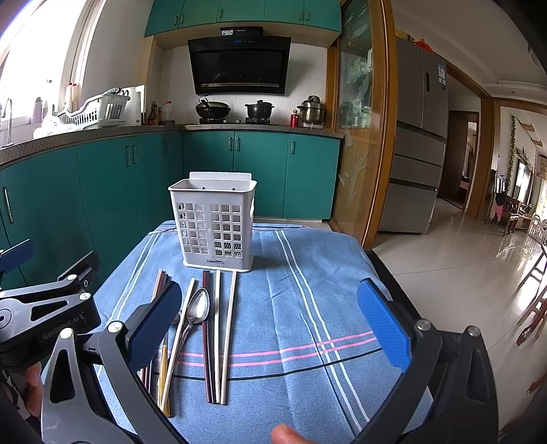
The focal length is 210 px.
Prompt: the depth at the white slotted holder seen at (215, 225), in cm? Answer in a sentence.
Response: The white slotted holder seen at (215, 225) sits 34.5 centimeters from the camera.

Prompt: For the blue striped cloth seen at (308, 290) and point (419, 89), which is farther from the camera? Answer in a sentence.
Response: Of the blue striped cloth seen at (308, 290) and point (419, 89), the camera is farther from point (419, 89).

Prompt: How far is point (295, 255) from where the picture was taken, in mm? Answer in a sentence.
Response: The distance from the camera to point (295, 255) is 438 millimeters.

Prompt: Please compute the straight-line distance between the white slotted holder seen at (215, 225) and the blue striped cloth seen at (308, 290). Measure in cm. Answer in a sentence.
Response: The real-world distance between the white slotted holder seen at (215, 225) and the blue striped cloth seen at (308, 290) is approximately 19.2 centimeters.

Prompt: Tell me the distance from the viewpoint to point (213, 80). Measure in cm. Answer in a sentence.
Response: Along the camera's viewing axis, point (213, 80) is 163.9 centimeters out.

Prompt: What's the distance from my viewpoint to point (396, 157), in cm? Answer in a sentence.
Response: Looking through the camera, point (396, 157) is about 144.4 centimeters away.

